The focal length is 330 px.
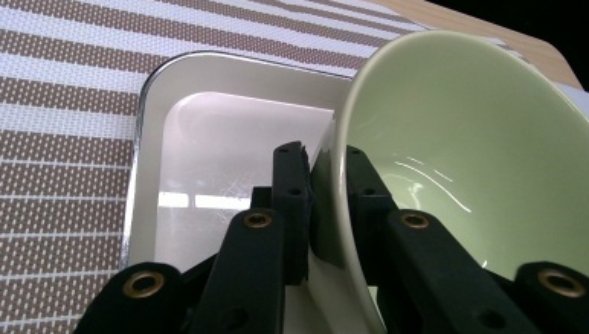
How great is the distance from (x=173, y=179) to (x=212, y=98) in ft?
0.140

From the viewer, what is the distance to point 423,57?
10.6 cm

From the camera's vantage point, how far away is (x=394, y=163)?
6.29 inches

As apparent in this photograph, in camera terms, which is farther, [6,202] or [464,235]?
[464,235]

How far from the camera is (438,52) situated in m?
0.106

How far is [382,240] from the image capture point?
0.072 metres

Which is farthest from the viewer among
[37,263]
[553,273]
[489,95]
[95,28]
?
[95,28]

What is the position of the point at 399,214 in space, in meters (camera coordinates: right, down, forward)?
(0.023, 0.010, 0.072)

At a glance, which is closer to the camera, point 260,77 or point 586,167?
point 586,167

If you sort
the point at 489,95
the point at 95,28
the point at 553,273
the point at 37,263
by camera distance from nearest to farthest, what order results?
the point at 553,273 → the point at 37,263 → the point at 489,95 → the point at 95,28

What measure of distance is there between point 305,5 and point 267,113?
0.103 m

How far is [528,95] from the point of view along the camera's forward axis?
114mm

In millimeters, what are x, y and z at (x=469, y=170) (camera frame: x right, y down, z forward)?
(78, 1, 147)

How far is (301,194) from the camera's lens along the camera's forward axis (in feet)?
0.254

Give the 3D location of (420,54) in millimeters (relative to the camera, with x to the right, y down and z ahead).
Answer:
(40, -36, 104)

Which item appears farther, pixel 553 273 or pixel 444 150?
pixel 444 150

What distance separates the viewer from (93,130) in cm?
12.5

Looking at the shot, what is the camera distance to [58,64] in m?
0.131

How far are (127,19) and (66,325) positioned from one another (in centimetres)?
12.8

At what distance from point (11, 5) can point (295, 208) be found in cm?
14.8

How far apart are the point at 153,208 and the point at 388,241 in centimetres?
8.4

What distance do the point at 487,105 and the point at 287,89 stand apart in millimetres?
84

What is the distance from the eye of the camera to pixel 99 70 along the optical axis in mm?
136
